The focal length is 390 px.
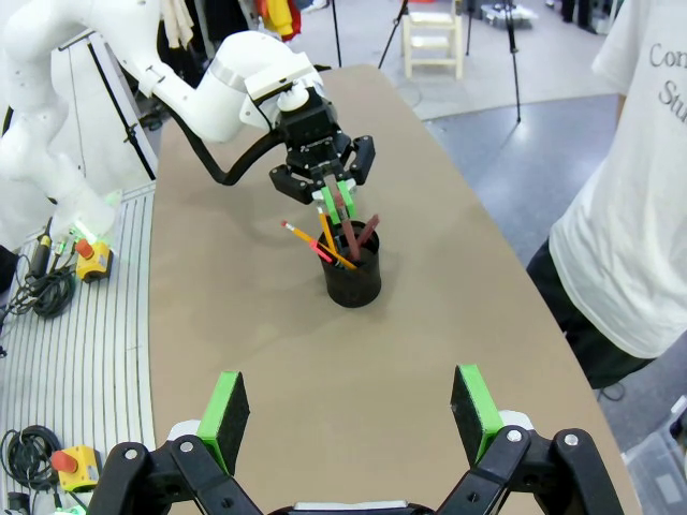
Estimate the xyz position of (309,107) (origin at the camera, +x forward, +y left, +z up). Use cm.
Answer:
(44.0, 4.2, 19.4)

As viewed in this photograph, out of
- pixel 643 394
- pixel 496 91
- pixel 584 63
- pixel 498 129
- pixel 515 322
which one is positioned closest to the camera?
pixel 515 322

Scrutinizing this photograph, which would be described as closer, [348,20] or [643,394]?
[643,394]

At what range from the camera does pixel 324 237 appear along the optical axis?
0.526m

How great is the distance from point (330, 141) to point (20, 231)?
6.539ft

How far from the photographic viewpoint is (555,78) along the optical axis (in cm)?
256.7

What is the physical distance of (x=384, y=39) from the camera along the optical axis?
118.43 inches

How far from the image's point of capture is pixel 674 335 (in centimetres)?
49.2

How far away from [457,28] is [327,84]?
2.006 meters

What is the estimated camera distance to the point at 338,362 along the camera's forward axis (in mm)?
522

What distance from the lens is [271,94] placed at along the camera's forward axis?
0.429m

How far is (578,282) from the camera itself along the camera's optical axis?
619mm

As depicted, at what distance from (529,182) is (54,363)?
7.232 feet

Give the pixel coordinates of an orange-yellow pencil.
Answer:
(312,237)

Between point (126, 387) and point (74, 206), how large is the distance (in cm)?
47.4

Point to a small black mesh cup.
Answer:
(352, 275)

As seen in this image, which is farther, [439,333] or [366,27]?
[366,27]

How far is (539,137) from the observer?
2150mm

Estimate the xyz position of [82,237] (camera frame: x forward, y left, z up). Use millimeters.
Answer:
(841, 672, 82)
